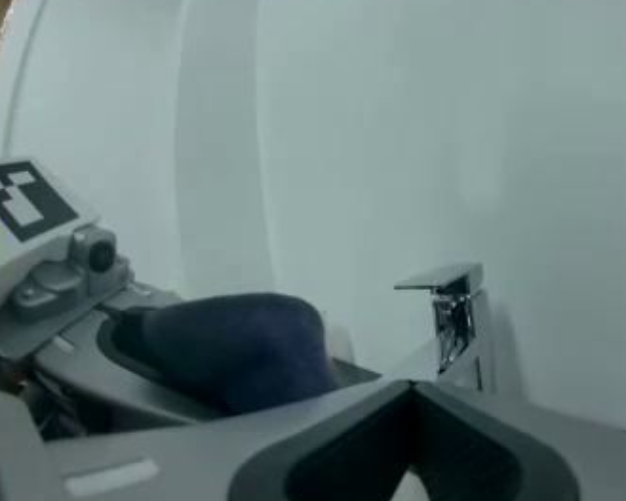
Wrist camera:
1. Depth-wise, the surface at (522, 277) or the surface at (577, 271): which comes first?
surface at (577, 271)
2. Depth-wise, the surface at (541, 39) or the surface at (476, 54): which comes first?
surface at (541, 39)
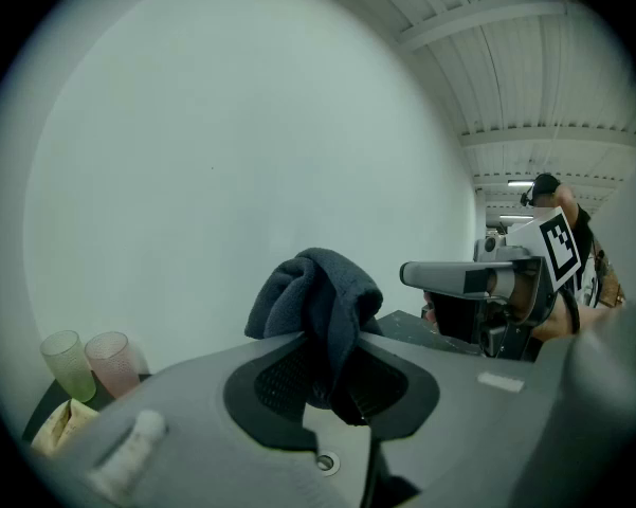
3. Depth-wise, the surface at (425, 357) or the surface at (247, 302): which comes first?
surface at (425, 357)
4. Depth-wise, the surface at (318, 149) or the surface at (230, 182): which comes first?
surface at (230, 182)
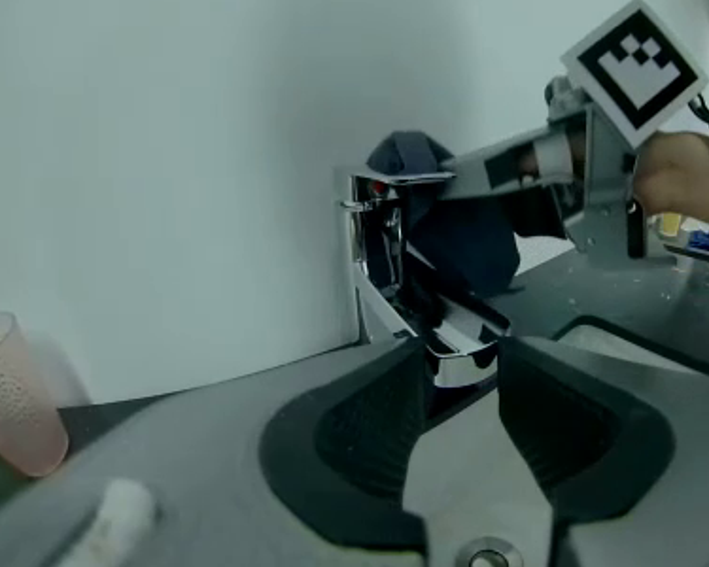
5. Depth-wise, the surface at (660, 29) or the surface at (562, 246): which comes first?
surface at (660, 29)
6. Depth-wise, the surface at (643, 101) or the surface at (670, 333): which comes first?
surface at (643, 101)
